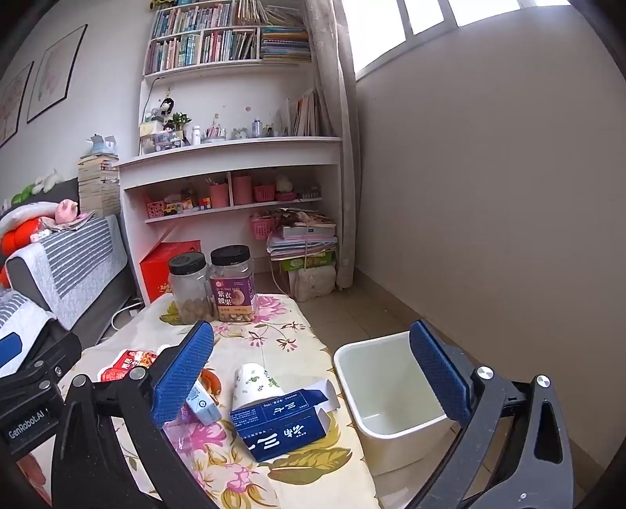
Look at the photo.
Is the separation between pixel <248, 276> and the camera under 30 inches? (Y/N)
Y.
Which one's further back, pixel <246, 384> or pixel <376, 106>?
Pixel <376, 106>.
Do you think pixel <247, 127> or pixel <340, 136> is closer to the camera?
Pixel <340, 136>.
does pixel <185, 185> sit closer to the lens than pixel <146, 130> does
(Y/N)
N.
